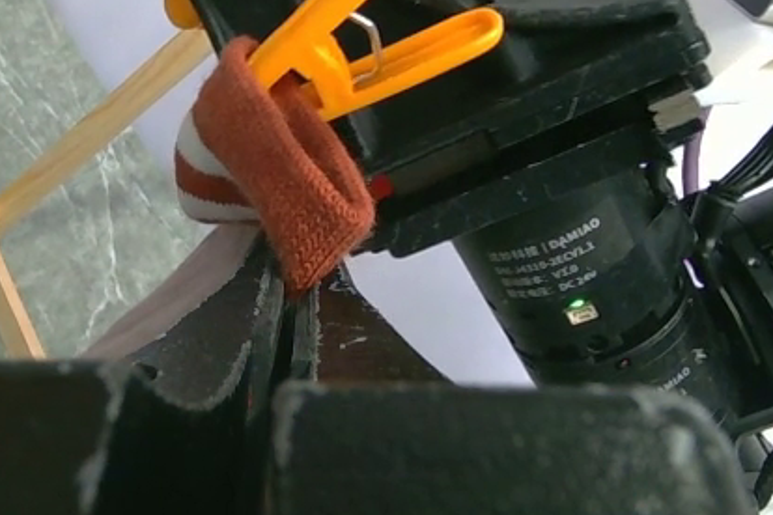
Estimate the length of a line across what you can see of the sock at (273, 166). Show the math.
True size ≈ 2.9 cm
Edge pixels: (222, 222), (318, 118)
Size in pixels = √((318 − 222)² + (222 − 118)²) = 142 px
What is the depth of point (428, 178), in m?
0.18
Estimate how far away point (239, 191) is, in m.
0.14
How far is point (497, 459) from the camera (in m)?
0.03
